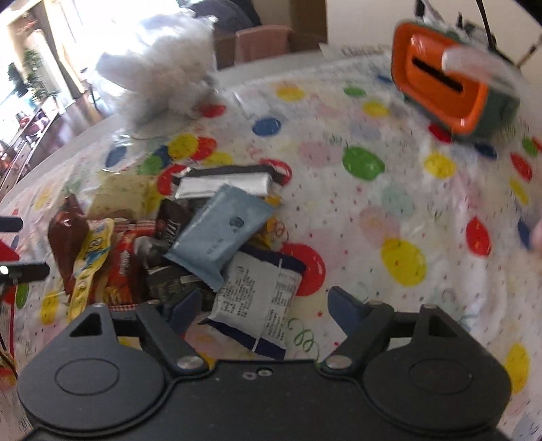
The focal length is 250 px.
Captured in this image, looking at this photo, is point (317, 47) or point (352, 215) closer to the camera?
point (352, 215)

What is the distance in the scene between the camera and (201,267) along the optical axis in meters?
0.18

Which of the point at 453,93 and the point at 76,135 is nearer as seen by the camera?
the point at 453,93

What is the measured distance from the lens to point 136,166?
0.32 m

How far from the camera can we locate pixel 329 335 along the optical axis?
0.569 ft

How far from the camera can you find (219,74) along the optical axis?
45.7 centimetres

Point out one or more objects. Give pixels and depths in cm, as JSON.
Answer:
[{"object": "light blue packet", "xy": [216, 233], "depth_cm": 19.4}]

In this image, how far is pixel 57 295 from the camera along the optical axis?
0.22m

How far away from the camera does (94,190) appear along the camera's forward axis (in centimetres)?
30.9

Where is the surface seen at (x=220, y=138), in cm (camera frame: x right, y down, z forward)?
(-6.0, -12.4, 31.9)

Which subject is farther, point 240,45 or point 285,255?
point 240,45

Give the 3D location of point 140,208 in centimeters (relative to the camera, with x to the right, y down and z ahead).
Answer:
(-13.3, -2.4, 24.4)

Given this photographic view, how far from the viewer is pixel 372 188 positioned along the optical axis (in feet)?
0.79

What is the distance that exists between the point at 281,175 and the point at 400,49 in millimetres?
290

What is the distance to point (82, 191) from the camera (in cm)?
31.4

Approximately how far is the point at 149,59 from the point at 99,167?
0.19m

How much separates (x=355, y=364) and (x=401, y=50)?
0.42 meters

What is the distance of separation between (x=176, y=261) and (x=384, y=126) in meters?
0.30
